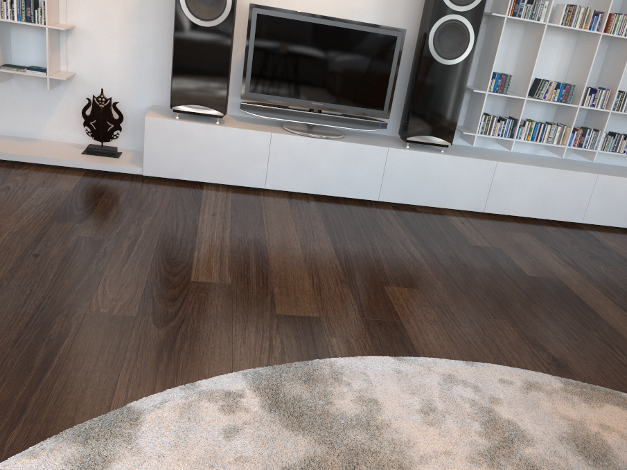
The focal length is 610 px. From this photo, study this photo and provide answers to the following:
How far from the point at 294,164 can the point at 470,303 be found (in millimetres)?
1352

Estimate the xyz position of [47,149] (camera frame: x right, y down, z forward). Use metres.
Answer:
(-1.41, -0.45, 3.32)

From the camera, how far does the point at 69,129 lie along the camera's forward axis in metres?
3.47

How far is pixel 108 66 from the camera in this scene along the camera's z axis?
3.38 metres

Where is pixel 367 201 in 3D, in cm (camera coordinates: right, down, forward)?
(31, -19, 351)

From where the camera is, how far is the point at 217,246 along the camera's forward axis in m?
2.57

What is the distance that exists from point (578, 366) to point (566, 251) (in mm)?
1282

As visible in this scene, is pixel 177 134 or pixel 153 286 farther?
pixel 177 134

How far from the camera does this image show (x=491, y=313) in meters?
2.34

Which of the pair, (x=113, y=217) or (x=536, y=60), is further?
(x=536, y=60)

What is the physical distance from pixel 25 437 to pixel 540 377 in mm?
1475

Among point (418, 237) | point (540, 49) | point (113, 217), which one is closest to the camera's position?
point (113, 217)

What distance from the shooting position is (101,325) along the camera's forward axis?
6.08ft

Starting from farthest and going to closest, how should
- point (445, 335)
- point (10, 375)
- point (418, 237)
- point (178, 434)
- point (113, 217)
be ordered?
1. point (418, 237)
2. point (113, 217)
3. point (445, 335)
4. point (10, 375)
5. point (178, 434)

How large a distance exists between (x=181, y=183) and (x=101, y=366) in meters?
1.77

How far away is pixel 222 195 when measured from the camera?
321 centimetres

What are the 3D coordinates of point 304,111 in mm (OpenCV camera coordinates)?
(-48, -672, 3399)

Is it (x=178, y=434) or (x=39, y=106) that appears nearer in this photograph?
(x=178, y=434)

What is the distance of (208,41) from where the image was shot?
3.09 meters

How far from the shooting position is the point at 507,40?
3.59 metres

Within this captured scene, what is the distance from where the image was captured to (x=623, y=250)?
11.0ft

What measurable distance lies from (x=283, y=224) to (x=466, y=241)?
3.08ft

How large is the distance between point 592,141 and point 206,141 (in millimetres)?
2259
